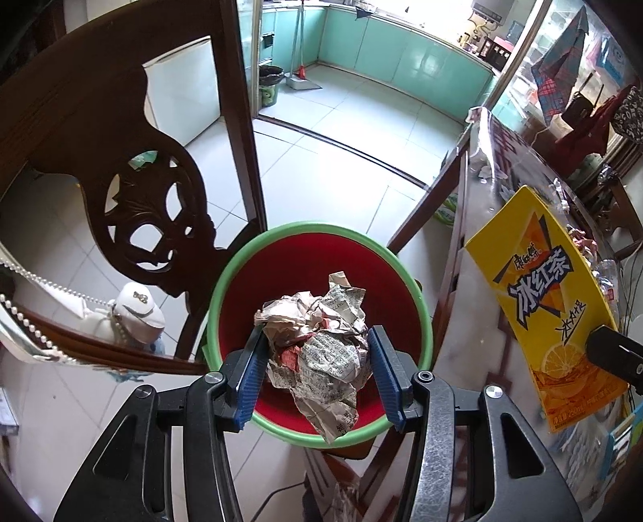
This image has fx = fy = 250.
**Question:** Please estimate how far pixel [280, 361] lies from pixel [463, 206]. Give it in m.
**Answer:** roughly 0.331m

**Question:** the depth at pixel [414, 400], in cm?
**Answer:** roughly 7.1cm

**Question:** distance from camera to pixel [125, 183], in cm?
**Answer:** roughly 18.3cm

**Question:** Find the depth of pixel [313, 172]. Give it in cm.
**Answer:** roughly 123.2cm

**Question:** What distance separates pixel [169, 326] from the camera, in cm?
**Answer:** roughly 82.1cm

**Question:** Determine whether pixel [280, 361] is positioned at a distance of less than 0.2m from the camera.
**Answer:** yes

